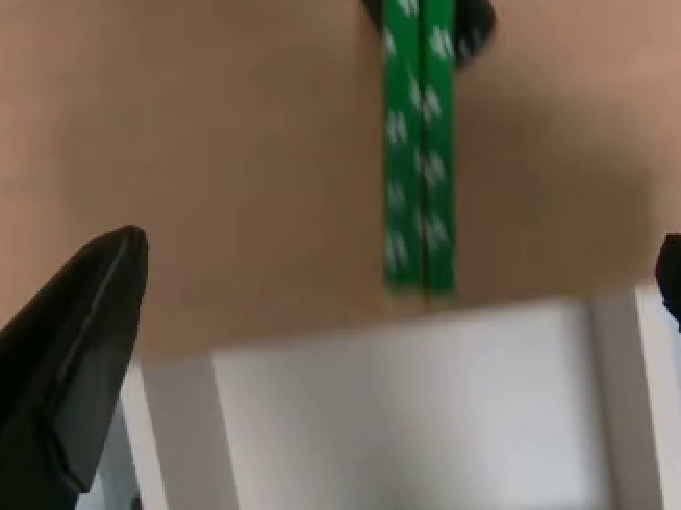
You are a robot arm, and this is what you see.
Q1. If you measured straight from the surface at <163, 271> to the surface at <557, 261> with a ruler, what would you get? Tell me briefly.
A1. 0.105 metres or so.

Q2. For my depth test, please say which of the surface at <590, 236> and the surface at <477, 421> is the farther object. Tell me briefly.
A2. The more distant is the surface at <477, 421>.

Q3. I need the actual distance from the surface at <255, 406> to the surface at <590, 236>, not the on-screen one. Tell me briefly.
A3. It comes to 0.463 metres.

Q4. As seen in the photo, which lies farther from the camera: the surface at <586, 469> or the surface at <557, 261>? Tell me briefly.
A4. The more distant is the surface at <586, 469>.

